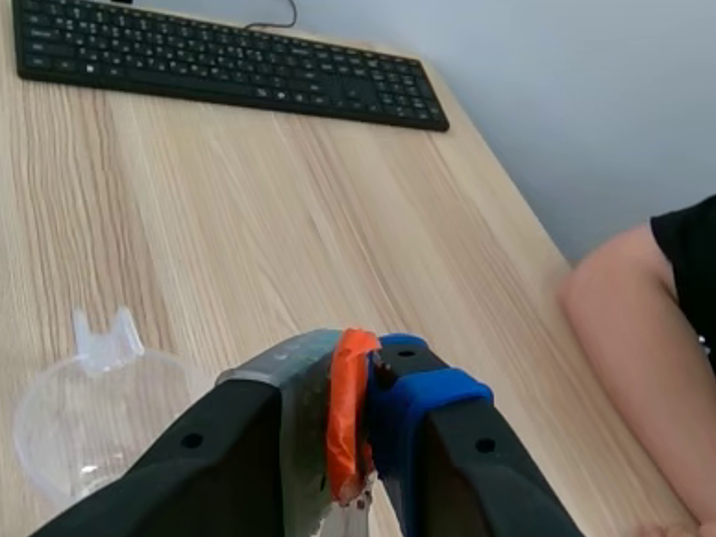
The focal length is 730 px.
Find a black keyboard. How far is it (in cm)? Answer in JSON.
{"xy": [73, 41], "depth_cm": 62.0}
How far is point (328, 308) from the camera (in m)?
0.556
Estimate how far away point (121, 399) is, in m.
0.382
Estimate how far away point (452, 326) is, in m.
0.594
